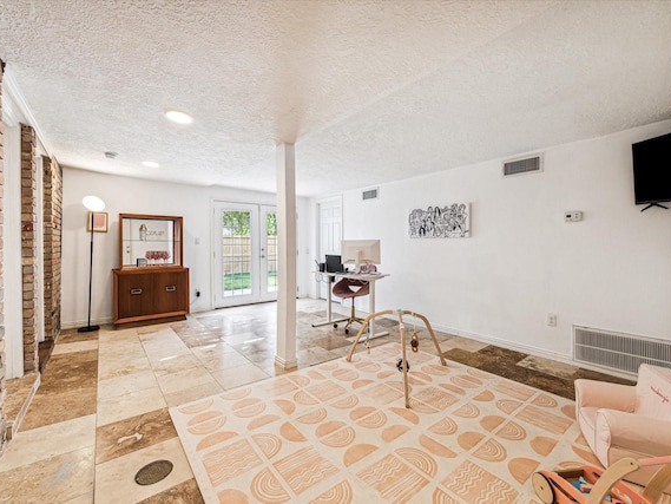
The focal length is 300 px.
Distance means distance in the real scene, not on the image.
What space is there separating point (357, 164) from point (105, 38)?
3057 millimetres

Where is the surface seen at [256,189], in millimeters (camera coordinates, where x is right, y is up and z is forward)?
(-1628, 1273, 6129)

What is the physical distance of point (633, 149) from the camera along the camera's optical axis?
2.85 metres

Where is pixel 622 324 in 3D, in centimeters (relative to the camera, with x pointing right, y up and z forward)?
(283, -71, 307)

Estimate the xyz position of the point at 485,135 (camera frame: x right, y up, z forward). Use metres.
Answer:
(1.50, 1.17, 3.09)

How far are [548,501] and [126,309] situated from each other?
205 inches

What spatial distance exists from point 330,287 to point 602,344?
10.8 feet

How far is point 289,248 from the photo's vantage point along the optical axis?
3103 millimetres

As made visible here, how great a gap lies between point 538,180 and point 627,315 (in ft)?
5.37

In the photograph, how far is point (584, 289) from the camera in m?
3.30

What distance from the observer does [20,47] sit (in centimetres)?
166

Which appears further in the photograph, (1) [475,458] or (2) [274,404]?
(2) [274,404]

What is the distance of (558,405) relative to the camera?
8.11 ft

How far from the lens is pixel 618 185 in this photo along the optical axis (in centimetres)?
306

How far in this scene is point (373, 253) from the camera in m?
4.32

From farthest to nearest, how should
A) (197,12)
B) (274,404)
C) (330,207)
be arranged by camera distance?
(330,207) → (274,404) → (197,12)

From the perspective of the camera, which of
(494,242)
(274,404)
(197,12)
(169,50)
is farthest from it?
(494,242)

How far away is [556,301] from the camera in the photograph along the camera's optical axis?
3.49 m

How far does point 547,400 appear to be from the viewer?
100 inches

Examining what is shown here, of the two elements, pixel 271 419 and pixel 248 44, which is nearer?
pixel 248 44

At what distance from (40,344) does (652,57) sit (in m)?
6.12

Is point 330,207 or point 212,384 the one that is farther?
point 330,207

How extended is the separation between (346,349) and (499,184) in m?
2.85
